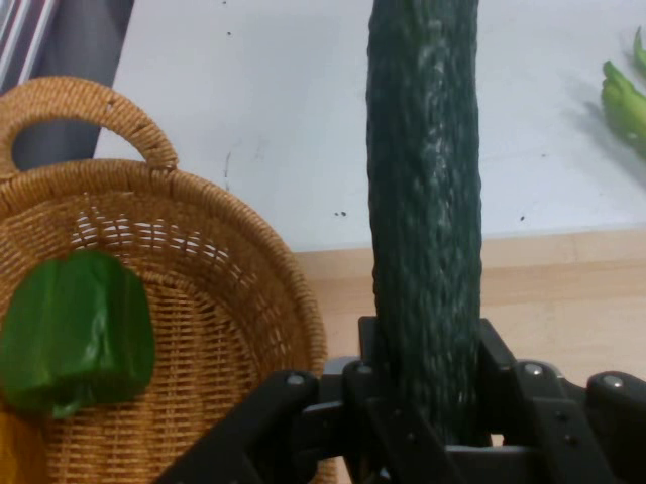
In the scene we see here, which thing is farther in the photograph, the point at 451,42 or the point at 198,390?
the point at 198,390

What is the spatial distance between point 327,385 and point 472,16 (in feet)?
0.313

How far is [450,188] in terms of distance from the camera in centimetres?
14.6

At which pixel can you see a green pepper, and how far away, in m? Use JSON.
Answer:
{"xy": [76, 338], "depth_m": 0.301}

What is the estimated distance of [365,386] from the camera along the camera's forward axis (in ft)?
0.416

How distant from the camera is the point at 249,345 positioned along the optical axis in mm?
354

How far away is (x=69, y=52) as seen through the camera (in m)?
0.795

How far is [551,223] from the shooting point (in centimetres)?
39.3

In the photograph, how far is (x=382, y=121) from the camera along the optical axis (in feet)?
0.487

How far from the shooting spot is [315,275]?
39.1 centimetres

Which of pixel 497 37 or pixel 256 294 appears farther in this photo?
pixel 497 37

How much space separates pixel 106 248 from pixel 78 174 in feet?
0.196

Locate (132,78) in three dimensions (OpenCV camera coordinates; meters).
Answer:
(-0.148, -0.127, 0.478)

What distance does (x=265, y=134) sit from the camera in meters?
0.444

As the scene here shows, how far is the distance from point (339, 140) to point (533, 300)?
171 millimetres

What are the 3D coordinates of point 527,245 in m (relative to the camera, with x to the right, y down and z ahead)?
(0.128, 0.003, 0.386)

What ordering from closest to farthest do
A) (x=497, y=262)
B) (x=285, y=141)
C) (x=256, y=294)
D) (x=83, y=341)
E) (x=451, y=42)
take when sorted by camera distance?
(x=451, y=42) → (x=83, y=341) → (x=256, y=294) → (x=497, y=262) → (x=285, y=141)

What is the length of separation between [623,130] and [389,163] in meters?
0.331
